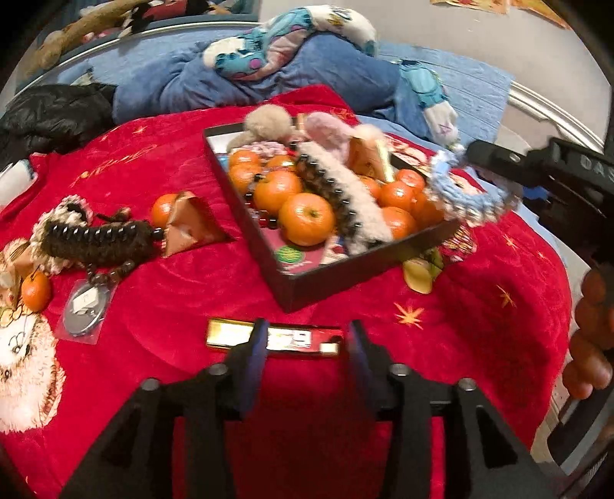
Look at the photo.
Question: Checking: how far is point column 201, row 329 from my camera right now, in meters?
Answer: Somewhere near 0.126 meters.

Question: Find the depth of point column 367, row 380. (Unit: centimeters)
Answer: Somewhere near 7.7 centimeters.

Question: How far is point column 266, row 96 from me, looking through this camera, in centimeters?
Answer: 58.9 centimeters, roughly.

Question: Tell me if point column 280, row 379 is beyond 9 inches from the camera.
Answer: no

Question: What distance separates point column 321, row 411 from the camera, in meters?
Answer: Roughly 0.104 meters from the viewpoint.

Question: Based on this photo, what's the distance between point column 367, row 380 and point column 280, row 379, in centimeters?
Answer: Around 5.7 centimeters.

